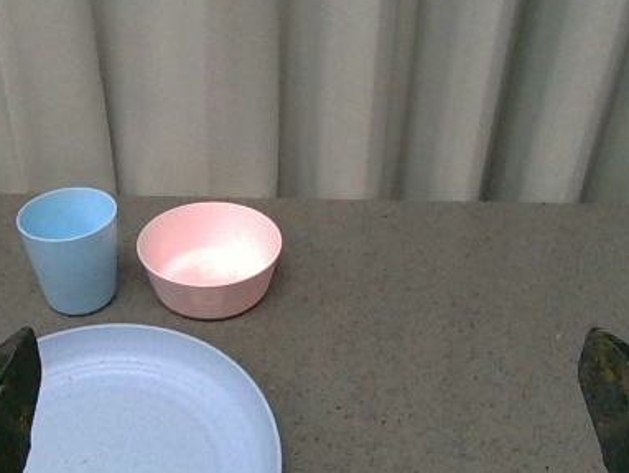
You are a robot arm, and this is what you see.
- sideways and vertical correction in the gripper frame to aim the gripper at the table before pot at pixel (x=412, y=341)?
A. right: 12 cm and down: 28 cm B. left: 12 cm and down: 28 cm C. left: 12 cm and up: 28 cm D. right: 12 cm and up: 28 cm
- A. right: 12 cm and down: 28 cm
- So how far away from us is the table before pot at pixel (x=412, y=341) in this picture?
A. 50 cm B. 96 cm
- A. 50 cm
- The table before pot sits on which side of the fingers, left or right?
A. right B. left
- A. right
